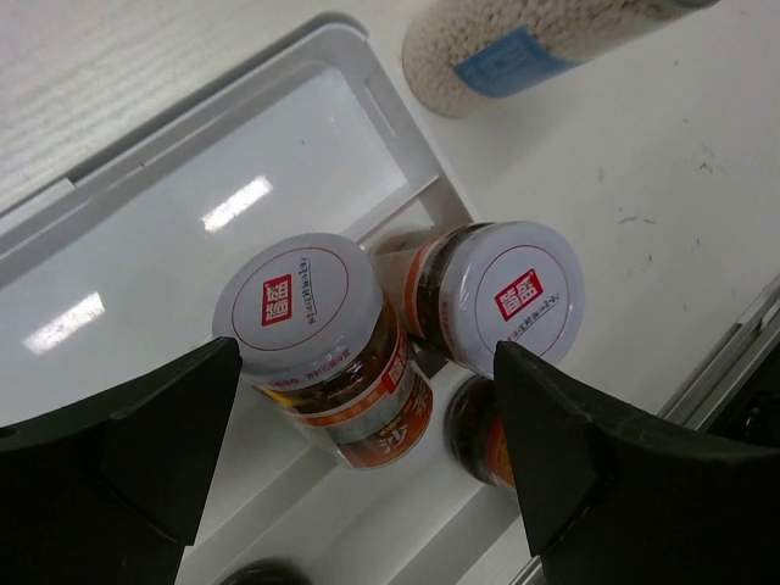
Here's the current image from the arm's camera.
Query: What does the short labelled-lid jar at (326, 350) measure across?
Result: 0.053 m.
Query: How long is it, the short labelled-lid jar at (326, 350)?
Result: 0.104 m.
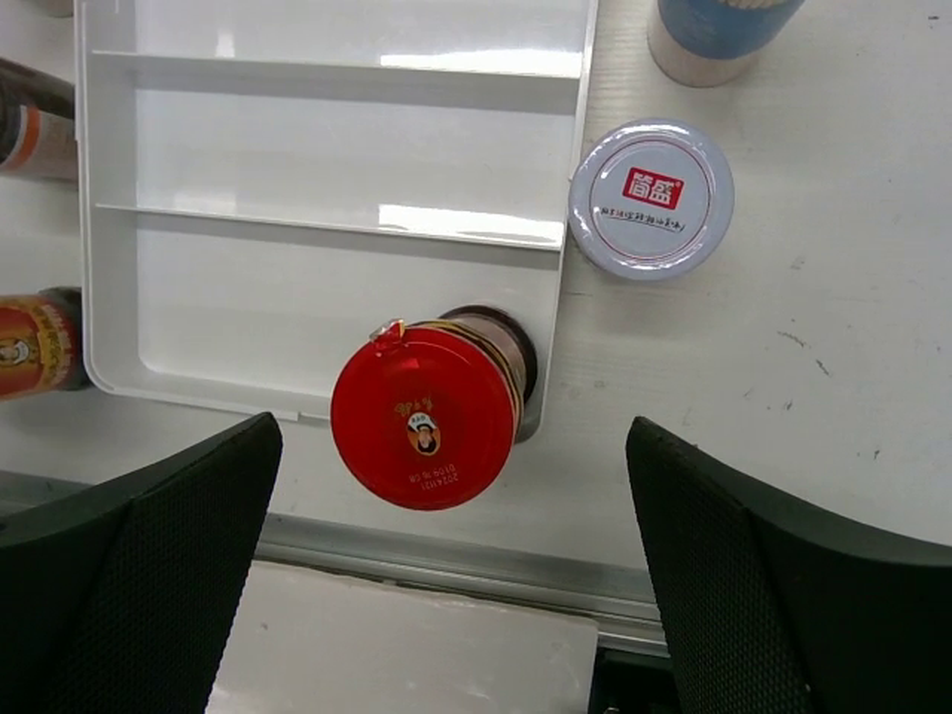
Query: What does the labelled silver lid measure across?
Result: 0.060 m.
